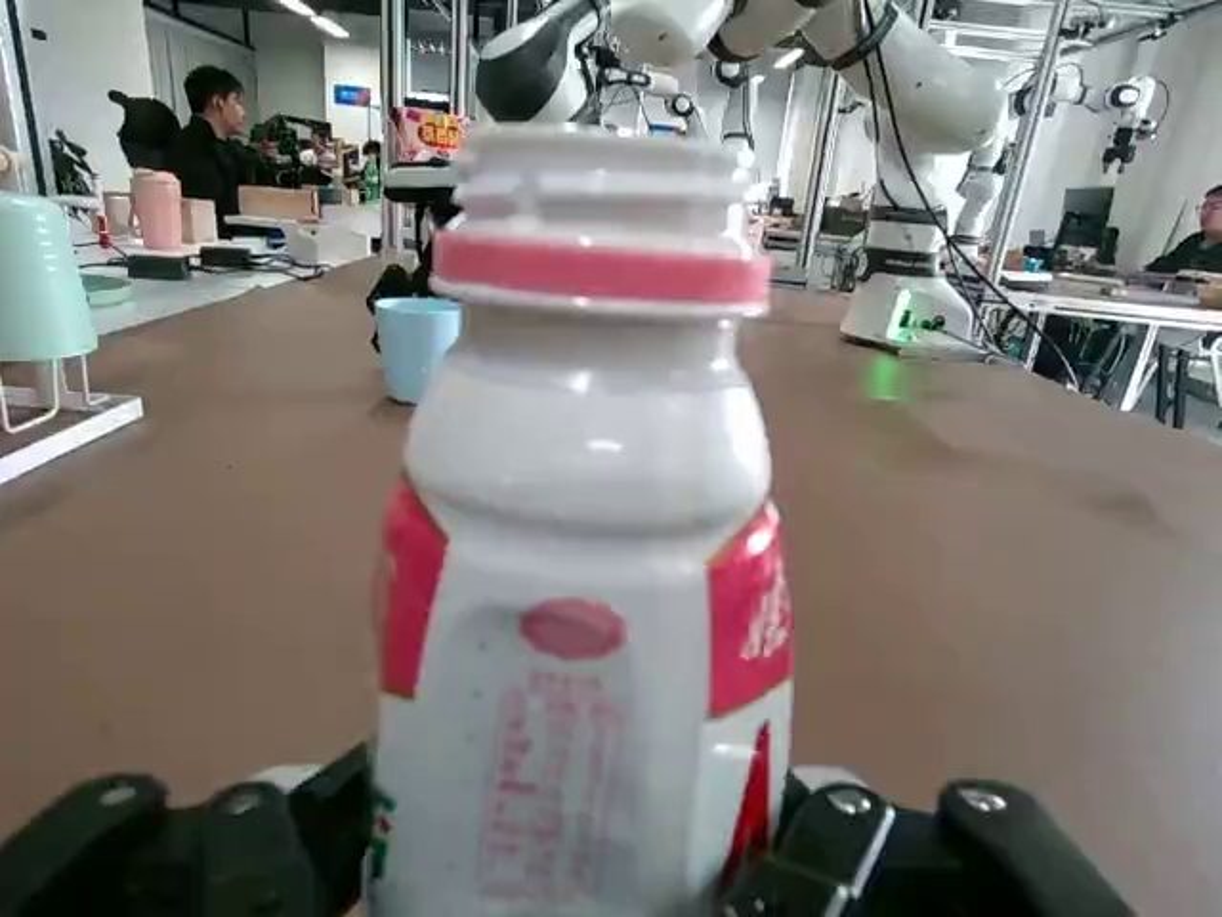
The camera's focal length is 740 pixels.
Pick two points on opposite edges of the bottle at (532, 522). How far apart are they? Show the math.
Real size ≈ 4.6 cm
Endpoints: (386, 518), (778, 531)
Apparent size = √((778 - 386)² + (531 - 518)²) = 392 px
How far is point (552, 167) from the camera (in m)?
0.075
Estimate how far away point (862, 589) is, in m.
0.409
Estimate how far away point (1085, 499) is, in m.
0.582
